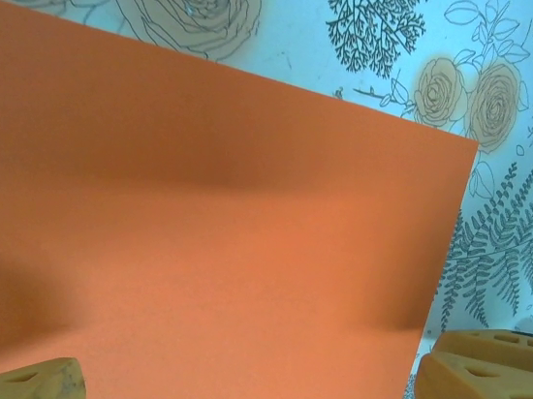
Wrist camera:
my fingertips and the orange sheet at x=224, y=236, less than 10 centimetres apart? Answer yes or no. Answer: yes
